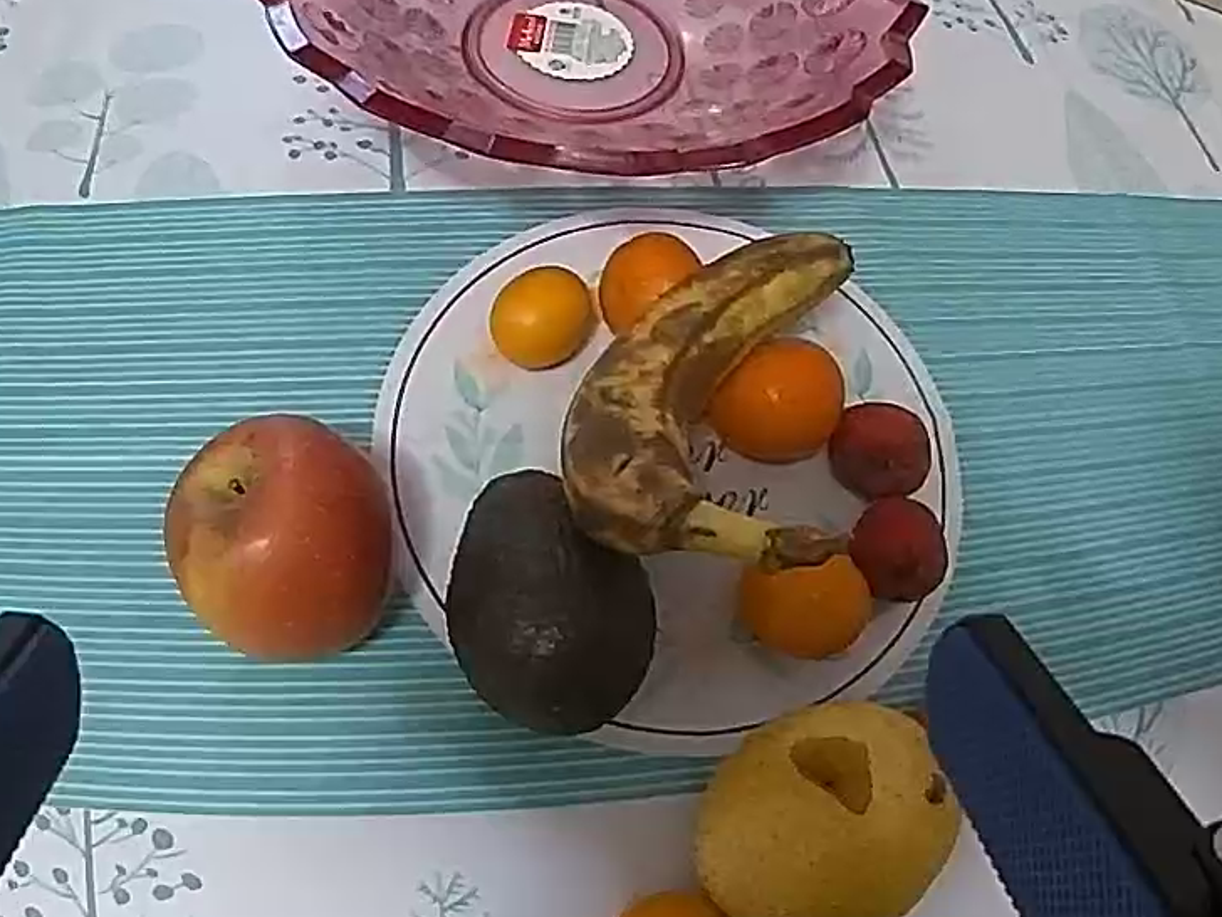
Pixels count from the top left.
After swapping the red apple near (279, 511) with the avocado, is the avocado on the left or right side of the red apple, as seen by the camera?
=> Left.
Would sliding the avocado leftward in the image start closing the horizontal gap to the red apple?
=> Yes.
